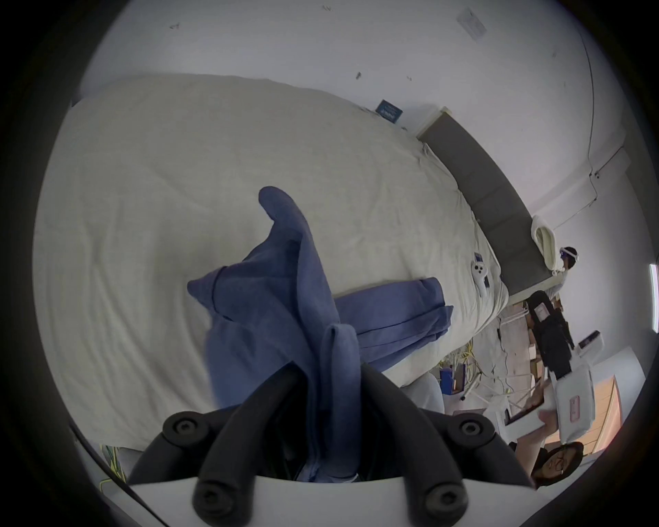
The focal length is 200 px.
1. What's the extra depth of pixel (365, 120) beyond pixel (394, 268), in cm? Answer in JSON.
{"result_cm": 33.4}
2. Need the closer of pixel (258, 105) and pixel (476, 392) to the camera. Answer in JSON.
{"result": "pixel (258, 105)"}
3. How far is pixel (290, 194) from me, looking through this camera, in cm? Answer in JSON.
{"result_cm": 34.0}
